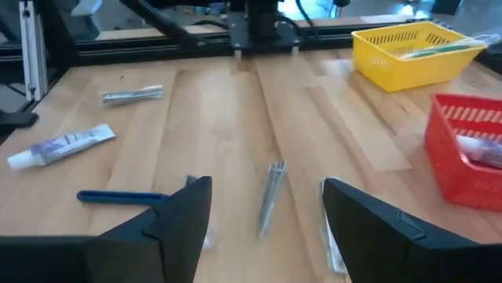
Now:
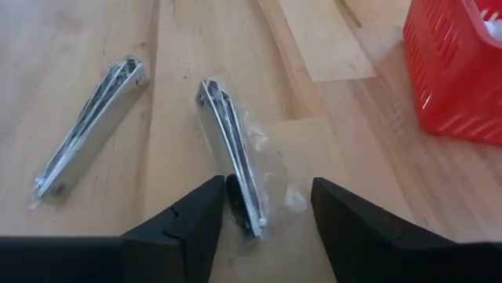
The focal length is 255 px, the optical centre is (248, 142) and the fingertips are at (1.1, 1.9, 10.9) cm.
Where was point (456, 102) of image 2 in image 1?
[460, 186]
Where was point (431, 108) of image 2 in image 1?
[447, 188]
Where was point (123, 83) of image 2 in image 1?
[280, 175]
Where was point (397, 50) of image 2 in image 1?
[421, 150]
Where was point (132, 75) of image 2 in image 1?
[283, 171]
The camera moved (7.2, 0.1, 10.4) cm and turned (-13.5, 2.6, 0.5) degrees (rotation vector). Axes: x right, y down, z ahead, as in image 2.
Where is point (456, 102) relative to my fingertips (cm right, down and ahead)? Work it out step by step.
Match in image 1: (460, 186)
Lens distortion: small
Corrected for the turn = (460, 186) rotated by (13.5, -2.6, -0.5) degrees = (439, 123)
Parallax in y = 123 - 102 = 21 px
Pixels from centre = 123 - 142 = -19 px
Depth = (focal length * move down - pixels from centre * move ahead) / parallax = (255 * 0.1 - (-19) * 10.4) / 21 = (25.5 - (-197.6)) / 21 = 223.1 / 21 = 10.6 cm
Right of the camera = (x - centre x) * depth / focal length = (456 - 248) * 10.6 / 255 = 8.6 cm
Down from the camera = (y - centre y) * depth / focal length = (102 - 142) * 10.6 / 255 = -1.7 cm
From the fingertips = (right, down, depth) - fingertips = (8.6, -1.7, 10.6) - (1.1, 1.9, 10.9) = (7.5, -3.6, -0.3) cm
Is that point where the fingertips would close? no
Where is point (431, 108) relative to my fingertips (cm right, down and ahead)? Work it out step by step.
Match in image 1: (447, 188)
Lens distortion: small
Corrected for the turn = (447, 188) rotated by (13.5, -2.6, -0.5) degrees = (427, 125)
Parallax in y = 125 - 108 = 17 px
Pixels from centre = 125 - 142 = -17 px
Depth = (focal length * move down - pixels from centre * move ahead) / parallax = (255 * 0.1 - (-17) * 10.4) / 17 = (25.5 - (-176.8)) / 17 = 202.3 / 17 = 11.9 cm
Right of the camera = (x - centre x) * depth / focal length = (431 - 248) * 11.9 / 255 = 8.5 cm
Down from the camera = (y - centre y) * depth / focal length = (108 - 142) * 11.9 / 255 = -1.6 cm
From the fingertips = (right, down, depth) - fingertips = (8.5, -1.6, 11.9) - (1.1, 1.9, 10.9) = (7.4, -3.5, 1.0) cm
Is that point where the fingertips would close? no
